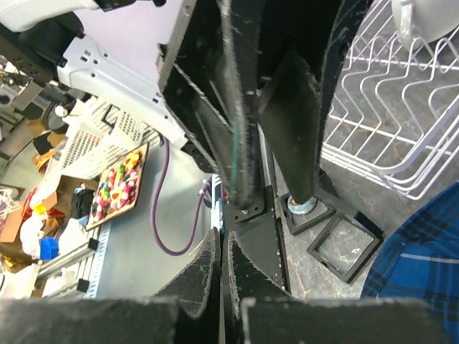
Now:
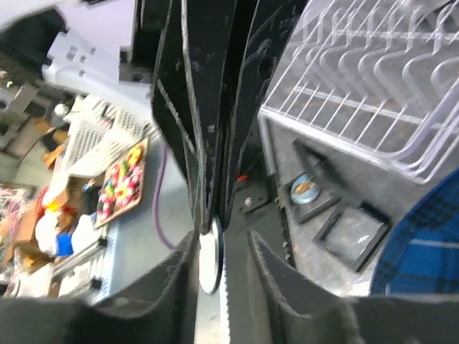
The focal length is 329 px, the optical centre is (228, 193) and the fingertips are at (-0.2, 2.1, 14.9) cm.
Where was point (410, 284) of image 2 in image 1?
[398, 295]
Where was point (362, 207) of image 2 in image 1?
[356, 220]
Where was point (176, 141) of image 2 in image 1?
[194, 125]
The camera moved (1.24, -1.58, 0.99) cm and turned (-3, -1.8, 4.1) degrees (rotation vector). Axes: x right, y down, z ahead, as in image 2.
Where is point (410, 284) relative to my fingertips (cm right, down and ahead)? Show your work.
Match in image 1: (398, 295)
Lens distortion: small
Corrected for the turn = (398, 295) rotated by (3, 1.8, -4.1) degrees = (415, 265)
Disparity in y = 265 − 284 = -19 px
Pixels from centre = 265 − 193 = 72 px
Depth = (focal length × move down − pixels from centre × move ahead) / disparity = (329 × (-1.58) − 72 × 0.99) / (-19) = (-519.82 − 71.28) / (-19) = -591.1 / (-19) = 31.1 cm
Right of the camera ≈ 17.4 cm
Down from the camera ≈ 8.7 cm
From the fingertips = (right, down, depth) − fingertips = (17.4, 8.7, 31.1) − (-0.2, 2.1, 14.9) = (17.6, 6.6, 16.2) cm
Between the fingers? no
